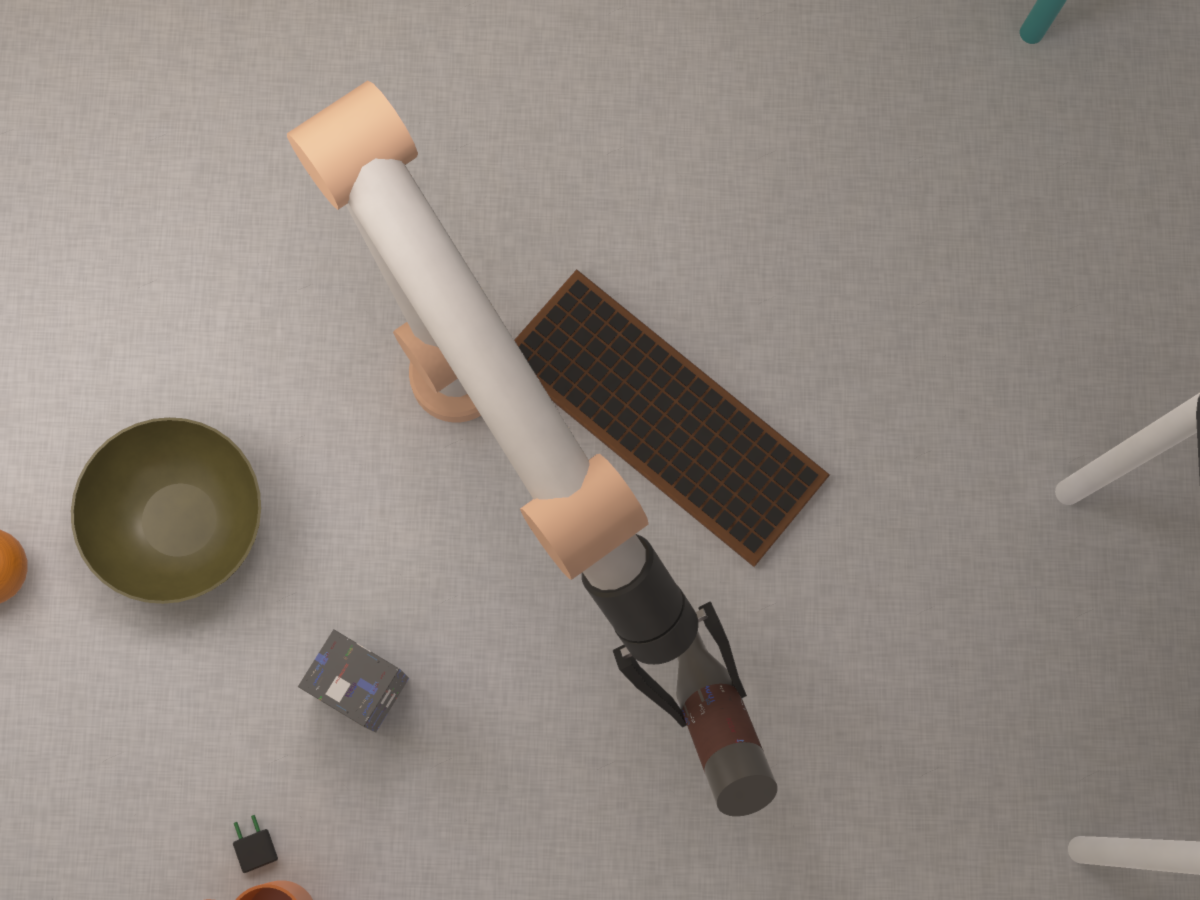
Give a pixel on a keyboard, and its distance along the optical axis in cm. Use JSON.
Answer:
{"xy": [668, 418], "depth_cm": 189.9}

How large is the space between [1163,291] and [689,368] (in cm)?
54.2

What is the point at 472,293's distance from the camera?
1.486 meters

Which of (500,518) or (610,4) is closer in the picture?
(500,518)

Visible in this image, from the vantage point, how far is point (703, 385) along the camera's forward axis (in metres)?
1.905

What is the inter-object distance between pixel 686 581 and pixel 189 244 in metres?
0.661

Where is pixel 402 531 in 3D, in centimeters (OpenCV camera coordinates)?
(-21.2, 8.7, 187.9)

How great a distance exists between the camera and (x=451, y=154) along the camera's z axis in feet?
6.454

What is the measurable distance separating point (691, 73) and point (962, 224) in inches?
13.83

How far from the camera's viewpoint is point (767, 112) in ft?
6.526

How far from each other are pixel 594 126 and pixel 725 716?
2.299 ft

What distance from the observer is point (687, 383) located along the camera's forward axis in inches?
74.98

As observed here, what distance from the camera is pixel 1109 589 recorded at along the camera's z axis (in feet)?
6.202

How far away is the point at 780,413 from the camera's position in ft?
6.294

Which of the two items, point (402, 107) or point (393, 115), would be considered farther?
point (402, 107)

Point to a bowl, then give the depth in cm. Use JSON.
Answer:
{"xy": [166, 510], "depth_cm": 187.2}

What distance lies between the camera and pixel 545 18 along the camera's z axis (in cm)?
200.4

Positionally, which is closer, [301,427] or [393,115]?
[393,115]

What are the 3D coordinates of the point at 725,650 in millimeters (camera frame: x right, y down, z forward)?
(119, 190, 1664)
